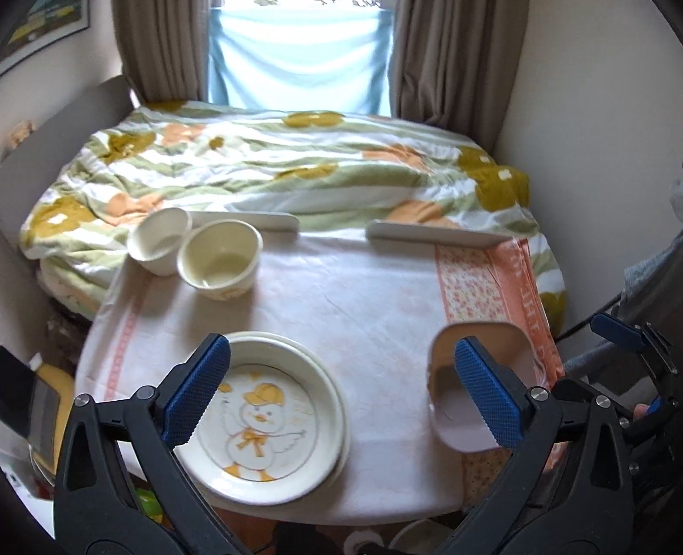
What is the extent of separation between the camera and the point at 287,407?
0.249 metres

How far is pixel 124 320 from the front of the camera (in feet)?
0.971

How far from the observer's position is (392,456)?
0.240 meters

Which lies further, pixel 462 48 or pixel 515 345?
pixel 462 48

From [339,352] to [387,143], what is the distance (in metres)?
0.892

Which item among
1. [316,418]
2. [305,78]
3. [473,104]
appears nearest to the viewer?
[316,418]

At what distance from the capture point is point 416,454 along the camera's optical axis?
24.1cm

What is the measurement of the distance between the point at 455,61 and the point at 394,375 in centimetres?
133.2

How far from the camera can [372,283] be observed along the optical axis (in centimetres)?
37.3

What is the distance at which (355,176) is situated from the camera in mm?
699

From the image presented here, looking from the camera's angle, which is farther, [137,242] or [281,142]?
[281,142]

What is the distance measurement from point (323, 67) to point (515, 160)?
111.1 centimetres

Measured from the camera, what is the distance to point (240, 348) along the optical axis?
265 mm

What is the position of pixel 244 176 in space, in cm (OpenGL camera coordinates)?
(-31.4, 32.2, -78.2)

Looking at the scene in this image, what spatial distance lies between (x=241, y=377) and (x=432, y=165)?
0.979 meters

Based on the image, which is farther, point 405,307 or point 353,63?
point 353,63

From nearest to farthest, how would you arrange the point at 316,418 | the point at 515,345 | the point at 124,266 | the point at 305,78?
the point at 316,418, the point at 515,345, the point at 124,266, the point at 305,78

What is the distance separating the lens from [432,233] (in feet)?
1.335

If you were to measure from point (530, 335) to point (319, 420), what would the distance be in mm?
321

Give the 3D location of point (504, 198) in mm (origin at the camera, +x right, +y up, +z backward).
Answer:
(523, 245, -713)

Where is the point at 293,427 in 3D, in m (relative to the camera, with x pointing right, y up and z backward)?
(-0.048, -0.154, -0.240)

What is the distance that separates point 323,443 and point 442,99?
1.426m

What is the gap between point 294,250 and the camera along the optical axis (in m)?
0.394
